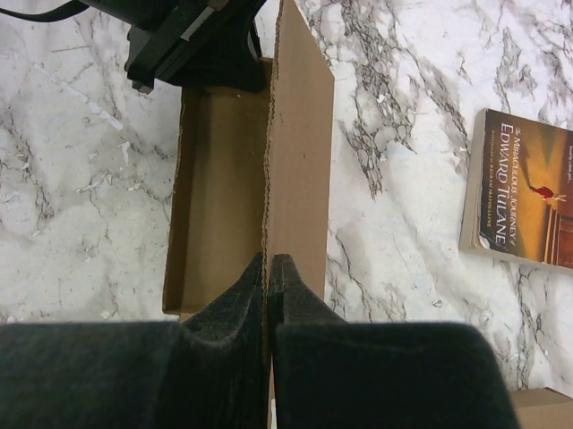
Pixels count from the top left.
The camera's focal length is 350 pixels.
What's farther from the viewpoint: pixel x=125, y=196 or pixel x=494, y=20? My answer is pixel x=494, y=20.
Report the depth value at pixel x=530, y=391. Looks like 11.2 inches.
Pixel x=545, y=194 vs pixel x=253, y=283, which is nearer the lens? Looks like pixel x=253, y=283.
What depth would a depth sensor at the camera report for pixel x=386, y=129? Approximately 12.2 inches.
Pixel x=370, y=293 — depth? 11.4 inches.
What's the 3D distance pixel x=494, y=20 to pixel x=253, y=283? Roughly 14.9 inches in a straight line.
